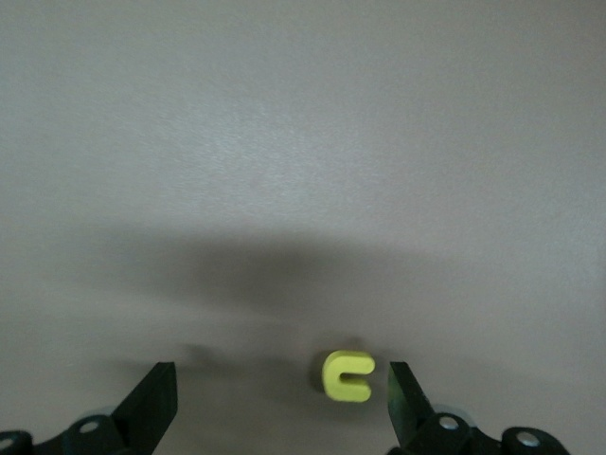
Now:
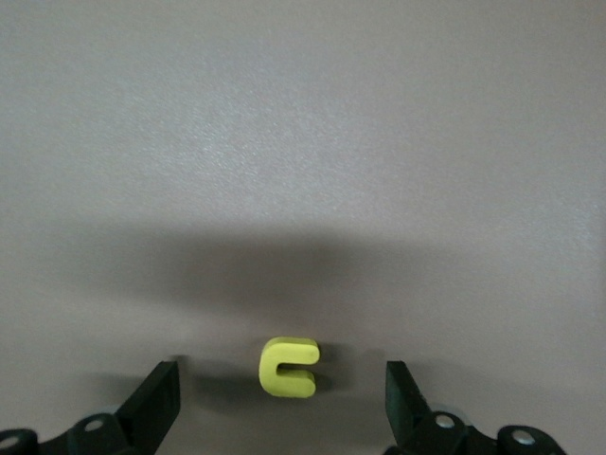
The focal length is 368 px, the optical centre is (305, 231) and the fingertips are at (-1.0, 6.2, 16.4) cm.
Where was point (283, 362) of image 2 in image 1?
[345, 372]
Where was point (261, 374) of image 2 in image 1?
[326, 382]
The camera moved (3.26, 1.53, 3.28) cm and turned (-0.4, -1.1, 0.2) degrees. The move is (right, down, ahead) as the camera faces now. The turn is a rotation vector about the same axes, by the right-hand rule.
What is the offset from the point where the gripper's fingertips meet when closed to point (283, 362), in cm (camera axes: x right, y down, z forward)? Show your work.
Same point in image 1: (345, 372)
Lens distortion: small
Without the rotation = (345, 372) rotated by (0.4, 1.1, -0.2) degrees = (353, 369)
Parallax in x = 353 − 283 = 70 px
Pixels from centre = 353 − 305 = 48 px
Depth = (focal length × move right − pixels from centre × move ahead) ÷ parallax = (368 × 3.26 − 48 × 3.28) ÷ 70 = (1199.68 − 157.44) ÷ 70 = 1042.24 ÷ 70 = 14.9 cm
Right of the camera = (x − centre x) × depth ÷ focal length = (283 − 305) × 14.9 ÷ 368 = -0.9 cm
Down from the camera = (y − centre y) × depth ÷ focal length = (362 − 231) × 14.9 ÷ 368 = 5.3 cm
Offset = (right, down, depth) − fingertips = (-0.9, 5.3, 14.9) − (-1.0, 6.2, 16.4) = (0.1, -0.9, -1.5) cm
Between the fingers? maybe
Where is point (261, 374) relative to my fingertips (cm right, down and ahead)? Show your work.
Same point in image 1: (326, 382)
Lens distortion: small
Without the rotation = (326, 382) rotated by (0.4, 1.1, -0.2) degrees = (334, 379)
Parallax in x = 334 − 261 = 73 px
Pixels from centre = 334 − 305 = 29 px
Depth = (focal length × move right − pixels from centre × move ahead) ÷ parallax = (368 × 3.26 − 29 × 3.28) ÷ 73 = (1199.68 − 95.12) ÷ 73 = 1104.56 ÷ 73 = 15.1 cm
Right of the camera = (x − centre x) × depth ÷ focal length = (261 − 305) × 15.1 ÷ 368 = -1.8 cm
Down from the camera = (y − centre y) × depth ÷ focal length = (374 − 231) × 15.1 ÷ 368 = 5.9 cm
Offset = (right, down, depth) − fingertips = (-1.8, 5.9, 15.1) − (-1.0, 6.2, 16.4) = (-0.8, -0.3, -1.3) cm
Between the fingers? yes
